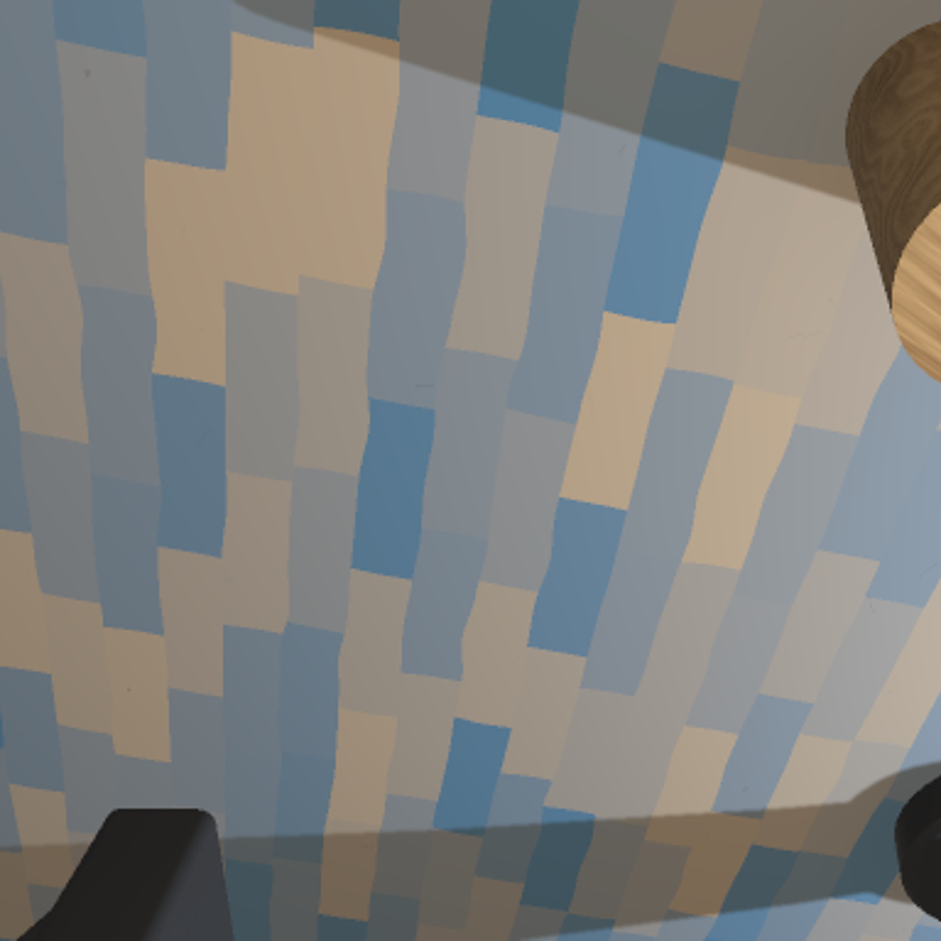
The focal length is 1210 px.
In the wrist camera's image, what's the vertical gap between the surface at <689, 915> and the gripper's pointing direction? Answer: down 29.8 cm
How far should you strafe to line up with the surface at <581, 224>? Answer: left 1.0 cm
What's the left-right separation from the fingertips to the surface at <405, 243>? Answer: left 5.8 cm
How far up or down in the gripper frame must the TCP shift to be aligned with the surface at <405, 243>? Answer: up 0.7 cm
